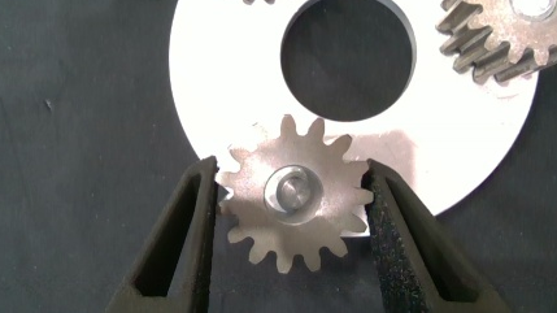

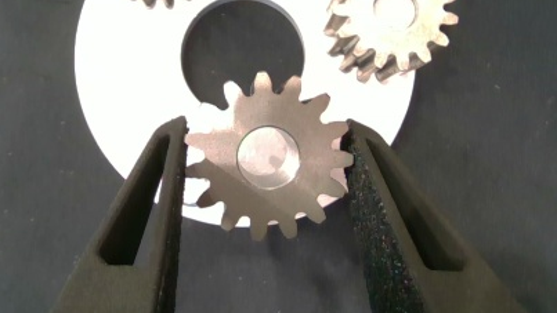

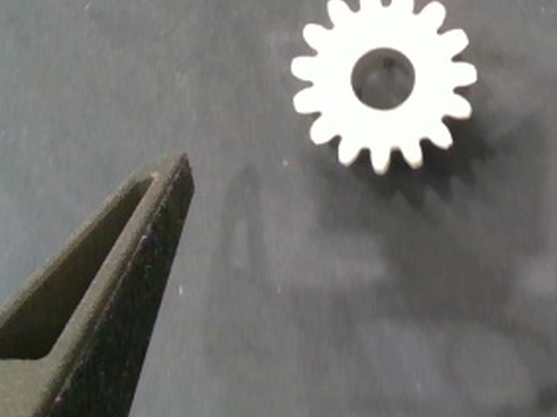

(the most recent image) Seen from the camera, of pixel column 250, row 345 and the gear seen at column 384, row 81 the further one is pixel column 250, row 345.
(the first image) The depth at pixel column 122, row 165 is seventeen centimetres.
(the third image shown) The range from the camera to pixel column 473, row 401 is seventeen centimetres.
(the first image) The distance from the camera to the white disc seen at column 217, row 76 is sixteen centimetres.
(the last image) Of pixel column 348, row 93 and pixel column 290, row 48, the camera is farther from pixel column 290, row 48.
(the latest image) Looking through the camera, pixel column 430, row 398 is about eighteen centimetres away.
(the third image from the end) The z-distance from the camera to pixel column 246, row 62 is sixteen centimetres.
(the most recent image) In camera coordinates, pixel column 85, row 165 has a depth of nineteen centimetres.
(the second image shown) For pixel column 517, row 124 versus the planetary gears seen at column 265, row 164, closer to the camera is the planetary gears seen at column 265, row 164.
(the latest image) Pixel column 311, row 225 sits eighteen centimetres from the camera.
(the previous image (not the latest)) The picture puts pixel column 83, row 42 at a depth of seventeen centimetres.
